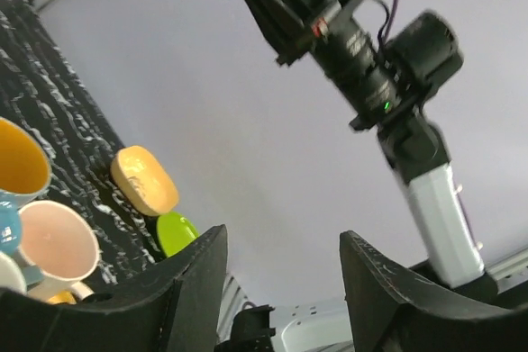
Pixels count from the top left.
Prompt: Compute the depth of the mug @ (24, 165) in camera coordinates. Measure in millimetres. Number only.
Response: 331

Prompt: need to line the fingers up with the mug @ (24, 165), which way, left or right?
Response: left

